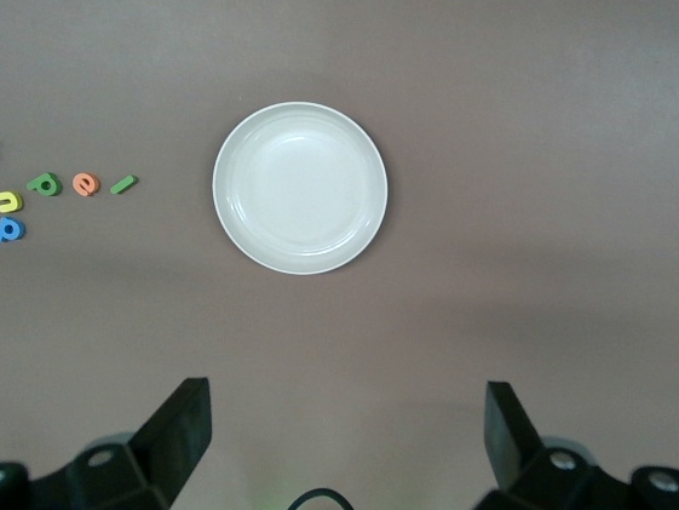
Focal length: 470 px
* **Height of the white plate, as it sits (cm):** 1.8
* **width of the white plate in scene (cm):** 19.8
